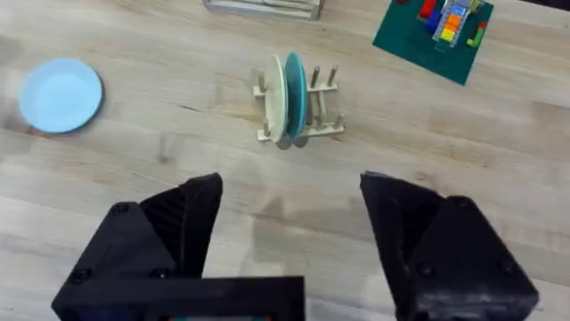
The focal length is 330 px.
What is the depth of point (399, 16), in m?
0.535
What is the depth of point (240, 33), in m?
0.517
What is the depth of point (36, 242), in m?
0.438
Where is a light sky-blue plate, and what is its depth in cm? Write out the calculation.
Pixel: (62, 90)
Opposite edges: (20, 95), (101, 95)
Size in the image = 101 - 20 = 81 px
True size ≈ 11.5 cm
Depth = focal length × true size / size in the image = 330 × 11.5 / 81 = 46.9 cm
